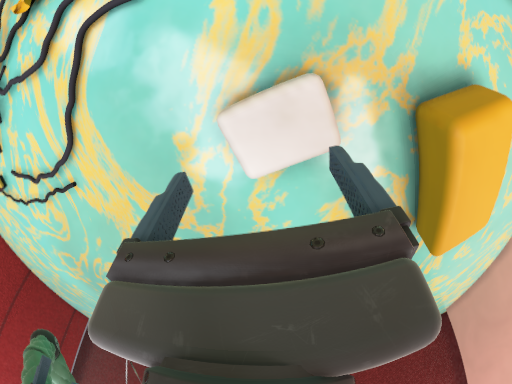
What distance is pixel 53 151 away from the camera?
0.795ft

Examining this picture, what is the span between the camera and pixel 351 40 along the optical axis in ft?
0.52

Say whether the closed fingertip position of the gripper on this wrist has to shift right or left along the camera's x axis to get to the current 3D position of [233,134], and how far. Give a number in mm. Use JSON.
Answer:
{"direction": "left", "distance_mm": 24}

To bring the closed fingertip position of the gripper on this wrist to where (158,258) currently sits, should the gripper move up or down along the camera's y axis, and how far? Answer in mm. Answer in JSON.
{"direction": "down", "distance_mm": 41}

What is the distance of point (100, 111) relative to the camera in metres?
0.21

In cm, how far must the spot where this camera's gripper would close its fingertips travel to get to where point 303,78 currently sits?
10.5

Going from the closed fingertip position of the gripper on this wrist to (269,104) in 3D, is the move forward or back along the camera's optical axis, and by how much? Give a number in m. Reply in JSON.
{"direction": "forward", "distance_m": 0.032}

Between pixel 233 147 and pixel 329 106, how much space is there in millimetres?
110

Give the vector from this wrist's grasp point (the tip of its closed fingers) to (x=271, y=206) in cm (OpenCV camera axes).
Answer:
(2.2, 3.8, 14.4)

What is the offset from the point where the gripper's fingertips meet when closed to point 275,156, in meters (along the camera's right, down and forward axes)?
(0.021, -0.021, 0.064)

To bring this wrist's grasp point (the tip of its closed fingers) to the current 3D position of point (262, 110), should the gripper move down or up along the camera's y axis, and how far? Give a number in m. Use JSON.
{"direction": "up", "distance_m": 0.063}

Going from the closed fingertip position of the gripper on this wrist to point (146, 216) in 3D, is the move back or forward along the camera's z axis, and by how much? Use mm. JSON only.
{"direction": "back", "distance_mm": 40}

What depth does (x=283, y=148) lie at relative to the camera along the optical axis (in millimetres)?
210

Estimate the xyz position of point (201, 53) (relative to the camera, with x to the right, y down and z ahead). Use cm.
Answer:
(-5.8, -14.9, 17.7)

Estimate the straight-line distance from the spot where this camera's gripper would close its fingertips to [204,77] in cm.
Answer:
13.0

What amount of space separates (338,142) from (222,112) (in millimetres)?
128

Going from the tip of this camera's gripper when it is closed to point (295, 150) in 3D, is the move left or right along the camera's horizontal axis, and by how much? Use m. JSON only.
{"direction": "right", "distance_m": 0.042}

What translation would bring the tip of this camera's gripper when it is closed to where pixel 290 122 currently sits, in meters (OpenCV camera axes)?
(0.034, -0.053, 0.041)

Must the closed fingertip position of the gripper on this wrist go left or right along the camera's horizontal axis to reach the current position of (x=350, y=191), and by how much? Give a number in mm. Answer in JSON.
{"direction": "right", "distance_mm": 53}

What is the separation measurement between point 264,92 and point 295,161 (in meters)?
0.08
